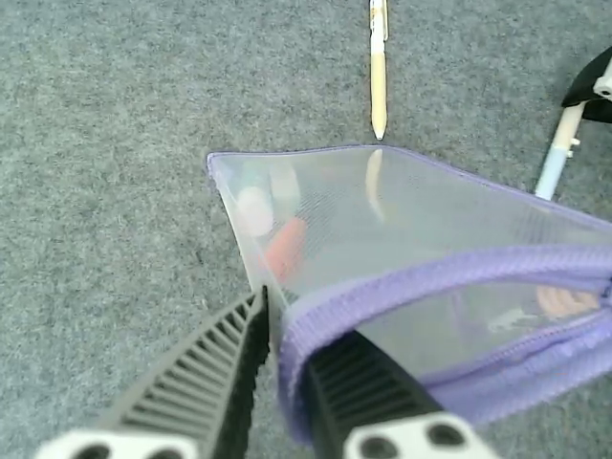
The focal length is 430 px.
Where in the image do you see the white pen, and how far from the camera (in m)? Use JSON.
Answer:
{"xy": [557, 163], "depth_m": 0.322}

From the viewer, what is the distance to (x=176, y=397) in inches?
3.47

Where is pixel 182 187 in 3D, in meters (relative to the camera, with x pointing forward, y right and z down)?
(0.284, -0.080, -0.028)

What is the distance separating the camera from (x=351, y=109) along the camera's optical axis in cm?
31.7

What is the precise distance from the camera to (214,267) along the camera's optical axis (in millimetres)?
273

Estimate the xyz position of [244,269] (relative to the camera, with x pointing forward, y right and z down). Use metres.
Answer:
(0.276, -0.038, 0.025)

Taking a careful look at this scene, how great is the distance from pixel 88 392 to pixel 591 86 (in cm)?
36.6

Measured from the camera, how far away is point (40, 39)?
0.297 meters

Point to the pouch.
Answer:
(421, 230)

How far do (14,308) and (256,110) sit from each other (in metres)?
0.195

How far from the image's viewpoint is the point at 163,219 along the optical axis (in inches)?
10.89

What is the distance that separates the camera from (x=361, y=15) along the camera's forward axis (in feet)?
1.114

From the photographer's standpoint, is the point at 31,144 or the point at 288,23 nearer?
the point at 31,144

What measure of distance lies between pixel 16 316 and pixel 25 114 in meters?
0.130

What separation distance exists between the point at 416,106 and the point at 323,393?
277 mm

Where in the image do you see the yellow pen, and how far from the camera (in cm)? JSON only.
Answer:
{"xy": [380, 67], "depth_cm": 32.1}

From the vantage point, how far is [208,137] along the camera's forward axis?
11.64 inches

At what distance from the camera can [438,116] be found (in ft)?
1.067

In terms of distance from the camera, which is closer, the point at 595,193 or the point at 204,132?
the point at 204,132

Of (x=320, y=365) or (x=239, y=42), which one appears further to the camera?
(x=239, y=42)
